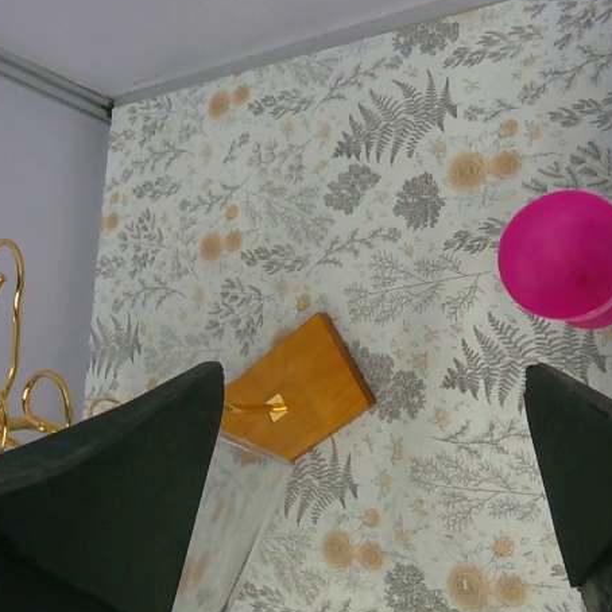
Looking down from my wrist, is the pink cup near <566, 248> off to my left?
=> no
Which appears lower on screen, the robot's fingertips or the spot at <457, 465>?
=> the spot at <457, 465>
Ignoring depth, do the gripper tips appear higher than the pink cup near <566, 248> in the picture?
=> no
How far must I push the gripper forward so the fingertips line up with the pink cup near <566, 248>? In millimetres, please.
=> 182 millimetres
